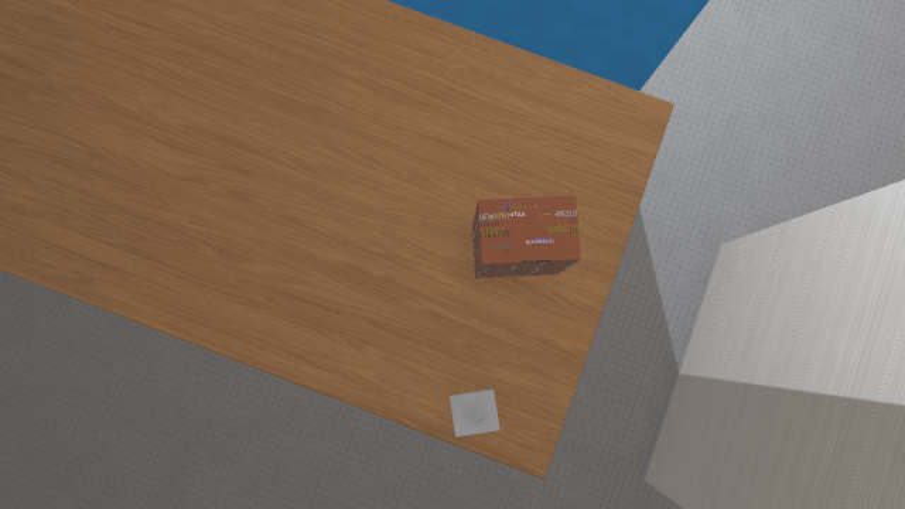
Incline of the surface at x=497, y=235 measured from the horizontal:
0°
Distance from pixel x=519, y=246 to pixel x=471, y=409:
27.9 cm
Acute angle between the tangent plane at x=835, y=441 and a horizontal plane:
90°
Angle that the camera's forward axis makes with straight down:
7°
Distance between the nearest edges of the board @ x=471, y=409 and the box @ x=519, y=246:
15.9 cm
